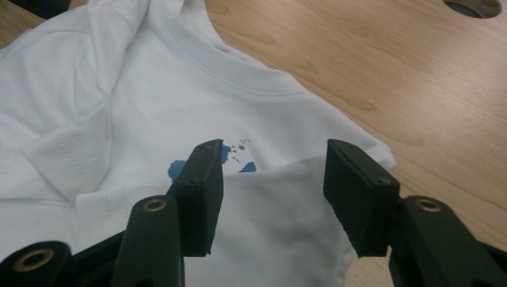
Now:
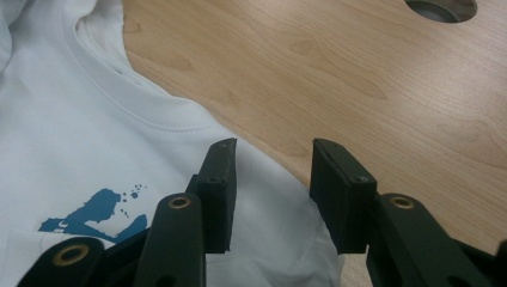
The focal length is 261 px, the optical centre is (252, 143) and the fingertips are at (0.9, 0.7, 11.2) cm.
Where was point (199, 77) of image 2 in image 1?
[282, 49]
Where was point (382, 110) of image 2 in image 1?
[429, 81]
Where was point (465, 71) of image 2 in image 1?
[495, 55]
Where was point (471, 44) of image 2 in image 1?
[498, 35]
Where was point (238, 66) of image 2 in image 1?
[312, 43]
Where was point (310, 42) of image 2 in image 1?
[367, 28]
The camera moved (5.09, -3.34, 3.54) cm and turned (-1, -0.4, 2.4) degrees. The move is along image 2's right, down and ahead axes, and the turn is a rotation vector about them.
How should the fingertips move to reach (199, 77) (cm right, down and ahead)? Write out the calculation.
In image 1: (282, 49)
Lens distortion: small
With the camera's turn undone = (282, 49) rotated by (1, 0.4, -2.4) degrees = (280, 43)
Disparity in x = 280 - 199 = 81 px
Pixels from centre = 280 - 252 = 28 px
Depth = (focal length · move right - pixels from centre · move ahead) / disparity = (261 · 5.09 - 28 · 3.54) / 81 = (1328.49 - 99.12) / 81 = 1229.37 / 81 = 15.2 cm
Right of the camera = (x - centre x) · depth / focal length = (199 - 252) · 15.2 / 261 = -3.1 cm
Down from the camera = (y - centre y) · depth / focal length = (77 - 143) · 15.2 / 261 = -3.8 cm
Offset = (right, down, depth) - fingertips = (-3.1, -3.8, 15.2) - (0.9, 0.7, 11.2) = (-4.0, -4.5, 4.0) cm
Between the fingers? no
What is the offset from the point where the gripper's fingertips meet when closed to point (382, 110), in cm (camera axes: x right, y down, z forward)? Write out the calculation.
In image 1: (429, 81)
Lens distortion: small
With the camera's turn undone = (429, 81) rotated by (1, 0.4, -2.4) degrees = (430, 68)
Disparity in x = 430 - 382 = 48 px
Pixels from centre = 430 - 252 = 178 px
Depth = (focal length · move right - pixels from centre · move ahead) / disparity = (261 · 5.09 - 178 · 3.54) / 48 = (1328.49 - 630.12) / 48 = 698.37 / 48 = 14.5 cm
Right of the camera = (x - centre x) · depth / focal length = (382 - 252) · 14.5 / 261 = 7.2 cm
Down from the camera = (y - centre y) · depth / focal length = (110 - 143) · 14.5 / 261 = -1.8 cm
Offset = (right, down, depth) - fingertips = (7.2, -1.8, 14.5) - (0.9, 0.7, 11.2) = (6.3, -2.5, 3.3) cm
Between the fingers? no
